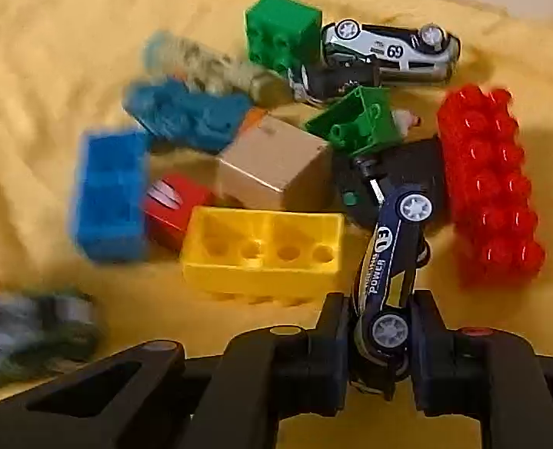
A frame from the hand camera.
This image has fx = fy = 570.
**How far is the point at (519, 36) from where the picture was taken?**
27 centimeters

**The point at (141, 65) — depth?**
28 centimeters

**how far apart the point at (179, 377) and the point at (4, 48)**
28 centimeters

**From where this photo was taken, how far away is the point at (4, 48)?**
30 centimeters

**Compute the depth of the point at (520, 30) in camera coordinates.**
28 centimeters

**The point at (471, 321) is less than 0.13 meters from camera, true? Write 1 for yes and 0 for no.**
0

